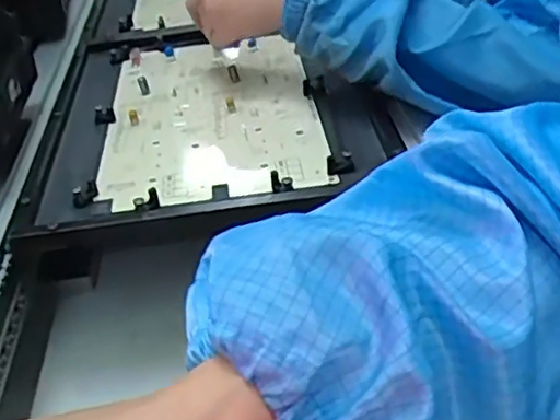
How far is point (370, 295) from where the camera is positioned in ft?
0.733

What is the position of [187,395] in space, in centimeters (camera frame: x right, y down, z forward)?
(-2.9, 5.7, 21.7)

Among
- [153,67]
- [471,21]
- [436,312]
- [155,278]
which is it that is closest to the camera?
[436,312]

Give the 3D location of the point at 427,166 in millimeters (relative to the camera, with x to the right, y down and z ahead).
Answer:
(54, -16, 260)

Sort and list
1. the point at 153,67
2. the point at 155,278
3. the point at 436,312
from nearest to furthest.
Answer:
the point at 436,312
the point at 155,278
the point at 153,67

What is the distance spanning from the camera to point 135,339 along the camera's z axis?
0.528m

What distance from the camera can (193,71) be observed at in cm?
65.1

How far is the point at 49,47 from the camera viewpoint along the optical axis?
72.4 cm

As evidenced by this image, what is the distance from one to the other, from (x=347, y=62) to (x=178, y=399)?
0.367m

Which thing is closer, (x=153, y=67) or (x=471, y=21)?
(x=471, y=21)

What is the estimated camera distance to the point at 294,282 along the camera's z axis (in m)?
0.220

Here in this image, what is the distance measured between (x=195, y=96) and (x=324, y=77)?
0.371 ft

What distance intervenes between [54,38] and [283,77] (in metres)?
0.266

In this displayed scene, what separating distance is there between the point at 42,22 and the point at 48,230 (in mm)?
326

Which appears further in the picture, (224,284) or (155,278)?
(155,278)

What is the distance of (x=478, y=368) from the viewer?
0.232 m

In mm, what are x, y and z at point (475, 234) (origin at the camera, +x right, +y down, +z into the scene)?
(71, 9, 258)

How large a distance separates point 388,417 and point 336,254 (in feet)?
0.173

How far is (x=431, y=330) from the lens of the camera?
23.7 cm

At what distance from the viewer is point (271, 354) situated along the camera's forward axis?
0.681 ft

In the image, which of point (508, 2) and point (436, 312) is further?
point (508, 2)

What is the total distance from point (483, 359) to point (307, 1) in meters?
0.367

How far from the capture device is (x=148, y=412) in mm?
213
